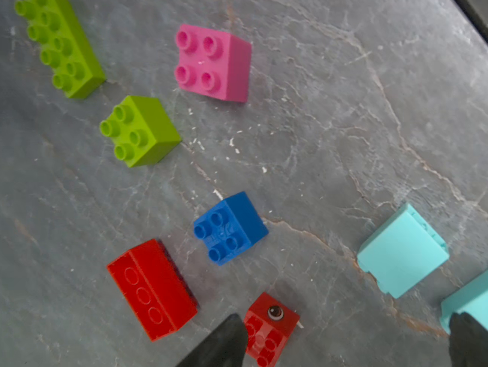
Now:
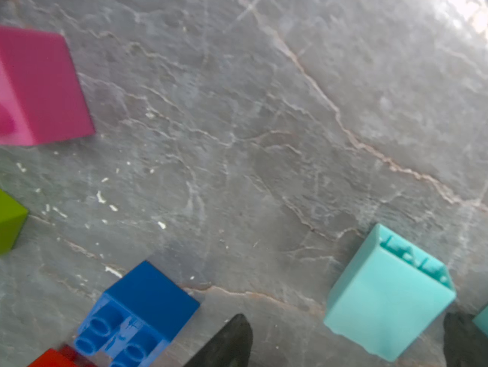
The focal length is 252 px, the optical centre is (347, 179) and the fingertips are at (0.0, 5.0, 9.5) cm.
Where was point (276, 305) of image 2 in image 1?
[321, 245]
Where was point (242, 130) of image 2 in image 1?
[337, 122]
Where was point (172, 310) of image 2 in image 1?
[255, 228]
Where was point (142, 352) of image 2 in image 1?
[235, 245]
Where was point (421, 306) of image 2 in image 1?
[426, 259]
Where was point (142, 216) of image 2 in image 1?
[254, 160]
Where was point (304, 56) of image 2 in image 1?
[388, 88]
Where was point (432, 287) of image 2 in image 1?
[435, 248]
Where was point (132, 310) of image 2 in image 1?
[236, 217]
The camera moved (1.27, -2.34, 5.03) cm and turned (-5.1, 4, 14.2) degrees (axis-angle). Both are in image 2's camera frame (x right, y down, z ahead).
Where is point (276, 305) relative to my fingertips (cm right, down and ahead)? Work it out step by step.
Match in image 1: (321, 245)
Lens distortion: small
With the camera's turn undone = (321, 245) rotated by (5.1, -4, -14.2) degrees = (318, 229)
Disparity in y = 229 - 305 = -76 px
Pixels from centre = 229 - 179 = 50 px
Depth = (focal length · move down - pixels from centre · move ahead) / disparity = (252 · (-2.34) - 50 · 5.03) / (-76) = (-589.68 - 251.5) / (-76) = -841.18 / (-76) = 11.1 cm
Right of the camera ≈ -3.1 cm
Down from the camera ≈ 5.1 cm
From the fingertips = (right, down, depth) - fingertips = (-3.1, 5.1, 11.1) - (0.0, 5.0, 9.5) = (-3.1, 0.1, 1.6) cm
Between the fingers? maybe
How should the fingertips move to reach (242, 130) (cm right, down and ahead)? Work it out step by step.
Match in image 1: (337, 122)
Lens distortion: small
With the camera's turn undone = (337, 122) rotated by (5.1, -4, -14.2) degrees = (302, 104)
Disparity in x = 302 - 242 = 60 px
Pixels from centre = 302 - 347 = -45 px
Depth = (focal length · move right - pixels from centre · move ahead) / disparity = (252 · 1.27 - (-45) · 5.03) / 60 = (320.04 - (-226.35)) / 60 = 546.39 / 60 = 9.1 cm
Right of the camera = (x - centre x) · depth / focal length = (242 - 347) · 9.1 / 252 = -3.8 cm
Down from the camera = (y - centre y) · depth / focal length = (130 - 179) · 9.1 / 252 = -1.8 cm
From the fingertips = (right, down, depth) - fingertips = (-3.8, -1.8, 9.1) - (0.0, 5.0, 9.5) = (-3.8, -6.8, -0.4) cm
Between the fingers? no
